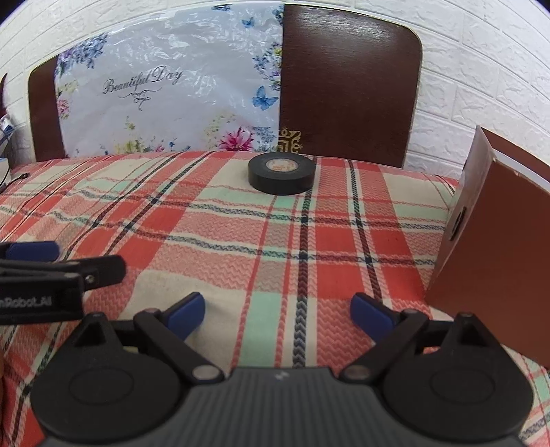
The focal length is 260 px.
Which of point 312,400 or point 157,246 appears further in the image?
point 157,246

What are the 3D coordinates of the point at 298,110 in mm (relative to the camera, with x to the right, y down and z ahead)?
(24, -186, 345)

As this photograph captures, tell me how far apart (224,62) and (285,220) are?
0.27m

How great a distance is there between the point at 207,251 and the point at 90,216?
5.75 inches

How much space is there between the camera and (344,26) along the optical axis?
0.863 feet

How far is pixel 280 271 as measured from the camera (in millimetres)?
175

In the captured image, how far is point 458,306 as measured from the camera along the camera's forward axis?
5.32 inches

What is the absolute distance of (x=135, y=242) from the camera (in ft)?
0.60

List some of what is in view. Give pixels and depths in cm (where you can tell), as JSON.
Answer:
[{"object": "white brick wall", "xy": [481, 69]}, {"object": "brown cardboard box", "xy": [491, 261], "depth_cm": 10.7}]

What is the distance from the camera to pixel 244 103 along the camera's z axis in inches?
13.51

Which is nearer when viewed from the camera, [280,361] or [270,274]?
[280,361]

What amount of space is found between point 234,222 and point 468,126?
43.4 cm

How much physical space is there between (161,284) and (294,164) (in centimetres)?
19.6

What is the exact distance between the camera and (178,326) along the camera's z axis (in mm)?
96

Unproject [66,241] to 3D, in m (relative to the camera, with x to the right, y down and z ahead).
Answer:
(-0.199, 0.004, 0.174)

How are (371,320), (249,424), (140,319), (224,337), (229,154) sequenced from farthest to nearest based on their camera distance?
(229,154)
(224,337)
(371,320)
(140,319)
(249,424)

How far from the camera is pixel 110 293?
13.9 centimetres

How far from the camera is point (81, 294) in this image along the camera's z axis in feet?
0.26
